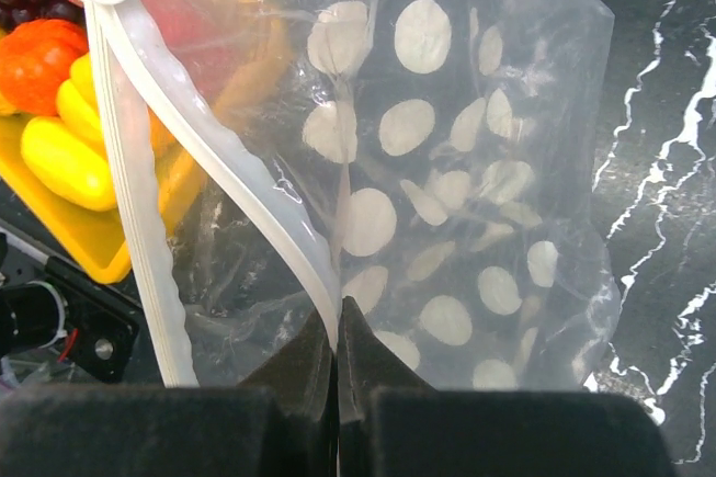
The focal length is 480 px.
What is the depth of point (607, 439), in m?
0.03
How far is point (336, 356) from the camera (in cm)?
9.9
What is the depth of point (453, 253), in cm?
36.5
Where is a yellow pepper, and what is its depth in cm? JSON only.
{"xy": [65, 159], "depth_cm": 37.6}
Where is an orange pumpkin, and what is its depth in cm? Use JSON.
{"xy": [42, 47], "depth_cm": 37.4}
